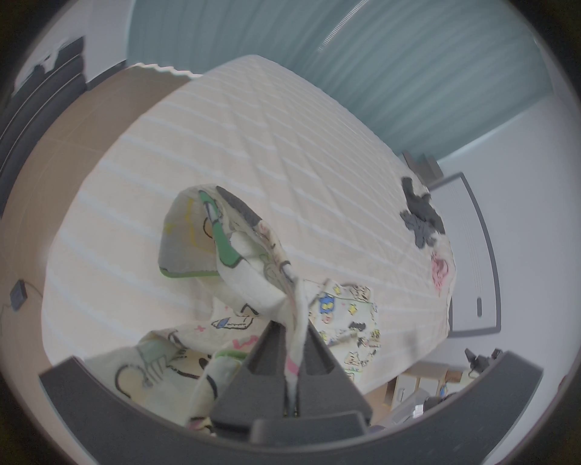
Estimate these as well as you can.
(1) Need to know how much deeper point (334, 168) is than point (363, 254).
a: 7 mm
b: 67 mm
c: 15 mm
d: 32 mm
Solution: b
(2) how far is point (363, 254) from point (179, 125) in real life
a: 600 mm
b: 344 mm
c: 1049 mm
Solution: a
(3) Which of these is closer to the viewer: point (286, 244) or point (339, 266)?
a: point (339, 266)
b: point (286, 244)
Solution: b
